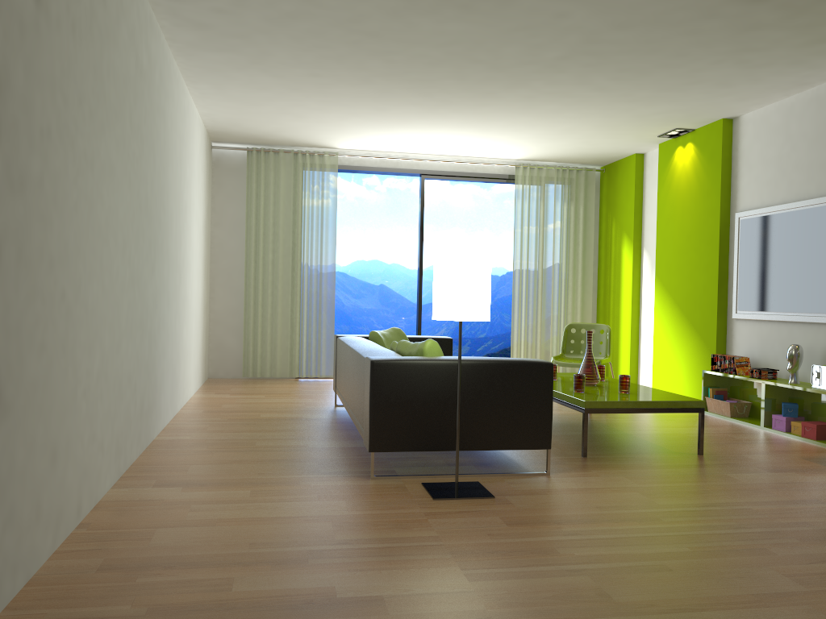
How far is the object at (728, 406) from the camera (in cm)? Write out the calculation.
Edges: (706, 405), (750, 409)
Real span ≈ 37.7 cm
Span in pixels = √((750 - 706)² + (409 - 405)²) = 44 px
Focal length ≈ 720 px
Depth = focal length × real span / span in pixels = 720 × 37.7 / 44 = 616.9 cm
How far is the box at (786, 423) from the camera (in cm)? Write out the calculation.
Edges: (771, 416), (804, 419)
Real span ≈ 24.6 cm
Span in pixels = √((804 - 771)² + (419 - 416)²) = 33 px
Depth = focal length × real span / span in pixels = 720 × 24.6 / 33 = 536.7 cm
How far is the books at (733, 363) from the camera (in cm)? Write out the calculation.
Edges: (711, 363), (750, 367)
Real span ≈ 33.9 cm
Span in pixels = √((750 - 711)² + (367 - 363)²) = 39 px
Depth = focal length × real span / span in pixels = 720 × 33.9 / 39 = 625.8 cm
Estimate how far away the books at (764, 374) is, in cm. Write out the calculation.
Edges: (749, 373), (777, 375)
Real span ≈ 22.3 cm
Span in pixels = √((777 - 749)² + (375 - 373)²) = 28 px
Depth = focal length × real span / span in pixels = 720 × 22.3 / 28 = 573.4 cm
